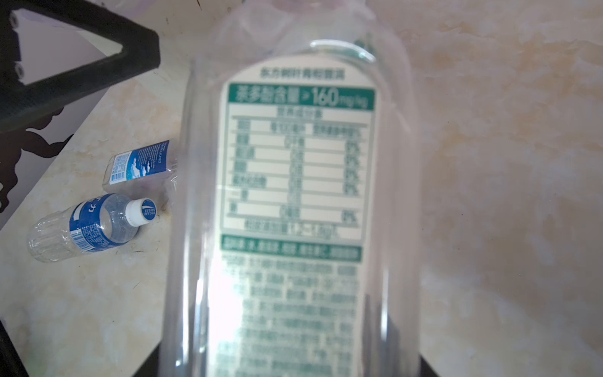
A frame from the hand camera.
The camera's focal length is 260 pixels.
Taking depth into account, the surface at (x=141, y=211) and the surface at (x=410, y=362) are 323 millimeters apart.
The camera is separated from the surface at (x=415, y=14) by 350 millimeters.
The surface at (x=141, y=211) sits 302 millimeters from the camera.
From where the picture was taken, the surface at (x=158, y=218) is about 344 millimeters away.
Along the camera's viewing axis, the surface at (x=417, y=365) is 68 millimeters out.
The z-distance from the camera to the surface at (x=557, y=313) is 227 millimeters.
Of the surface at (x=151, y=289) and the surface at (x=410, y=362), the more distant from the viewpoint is the surface at (x=151, y=289).
